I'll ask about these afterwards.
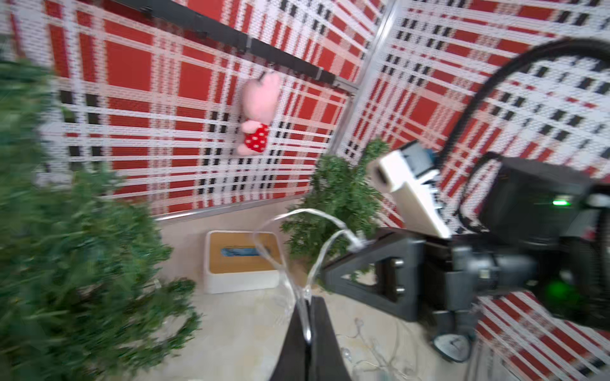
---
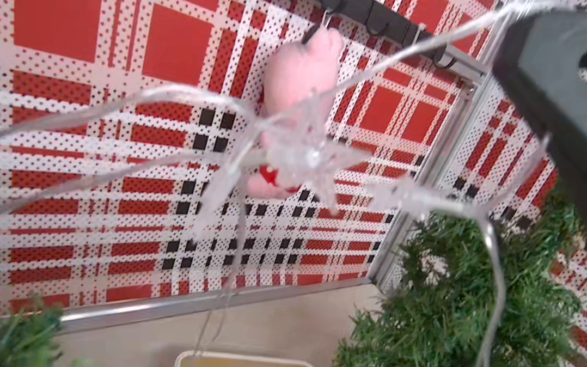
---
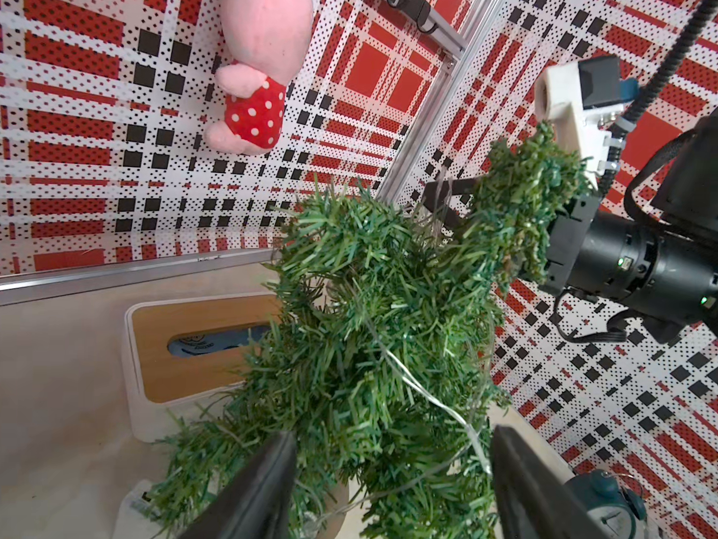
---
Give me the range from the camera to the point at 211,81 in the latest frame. About 42.6 cm.
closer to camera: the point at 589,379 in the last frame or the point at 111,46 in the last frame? The point at 111,46 in the last frame.
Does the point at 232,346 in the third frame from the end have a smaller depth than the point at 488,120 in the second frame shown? Yes.
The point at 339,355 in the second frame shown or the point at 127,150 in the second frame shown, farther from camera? The point at 127,150 in the second frame shown.
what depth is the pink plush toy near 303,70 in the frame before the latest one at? About 42.0 cm.
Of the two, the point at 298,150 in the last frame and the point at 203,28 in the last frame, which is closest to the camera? The point at 203,28 in the last frame.
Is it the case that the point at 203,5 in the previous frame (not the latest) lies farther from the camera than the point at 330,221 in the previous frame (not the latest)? No.
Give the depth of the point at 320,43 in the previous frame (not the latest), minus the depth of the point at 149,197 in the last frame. -7.2 cm.
